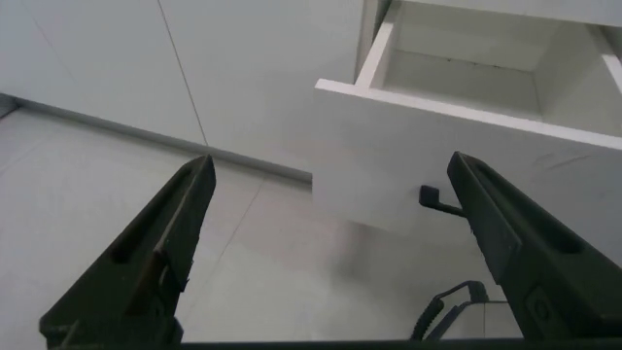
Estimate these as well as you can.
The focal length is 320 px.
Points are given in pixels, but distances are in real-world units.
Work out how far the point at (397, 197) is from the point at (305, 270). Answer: About 0.399 m
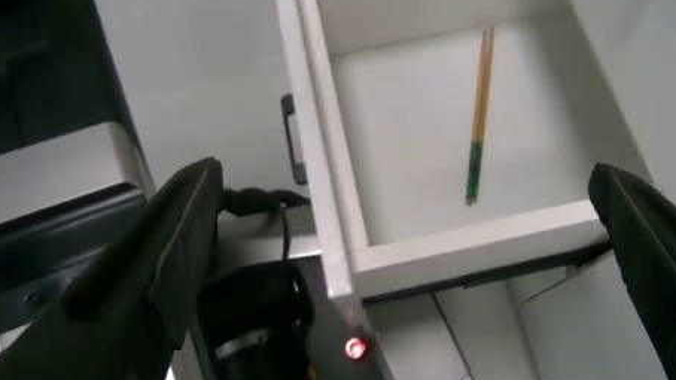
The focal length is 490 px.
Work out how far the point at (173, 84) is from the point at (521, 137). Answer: About 0.833 m
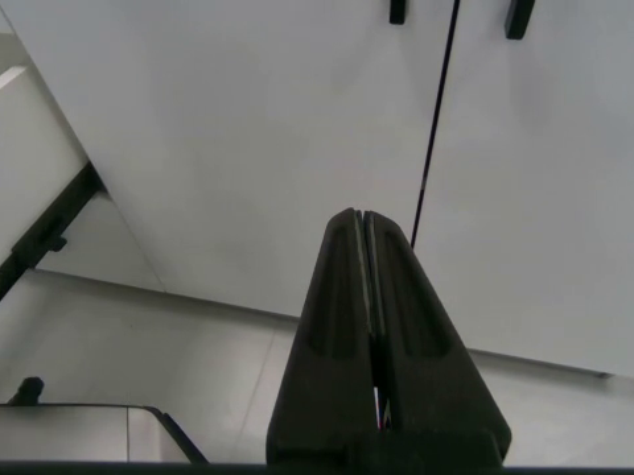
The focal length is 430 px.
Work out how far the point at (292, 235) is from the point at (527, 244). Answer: About 0.269 m
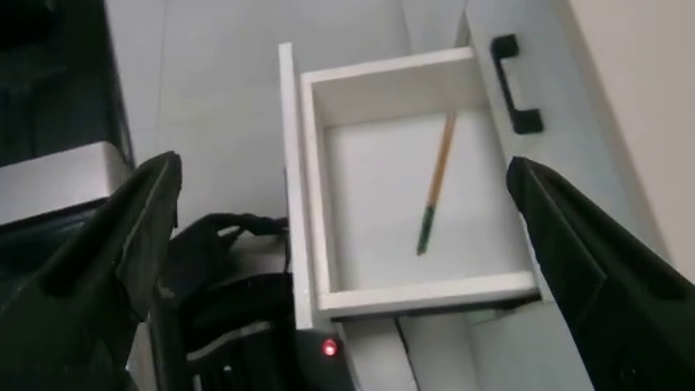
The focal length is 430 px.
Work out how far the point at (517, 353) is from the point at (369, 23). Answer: About 0.990 m
